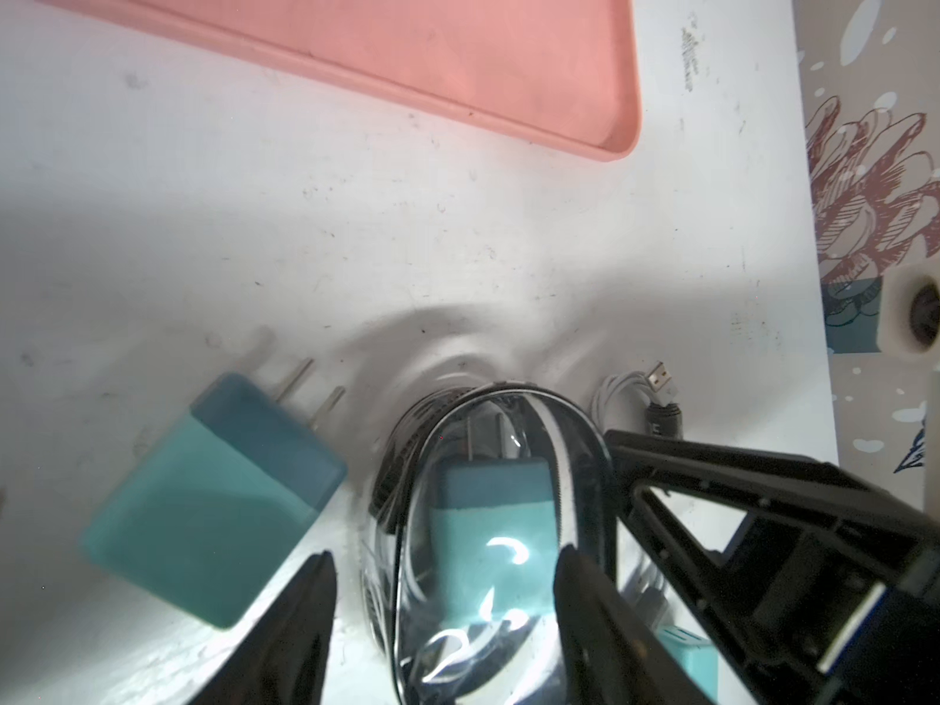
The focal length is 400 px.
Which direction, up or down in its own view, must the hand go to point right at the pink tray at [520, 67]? Up
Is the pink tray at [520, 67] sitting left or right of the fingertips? Right
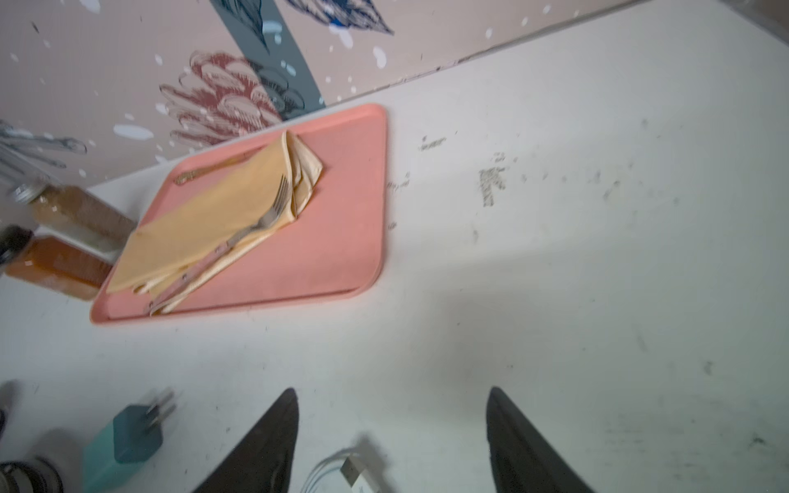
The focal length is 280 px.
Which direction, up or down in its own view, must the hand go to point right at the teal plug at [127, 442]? Down
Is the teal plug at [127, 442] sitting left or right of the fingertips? Left
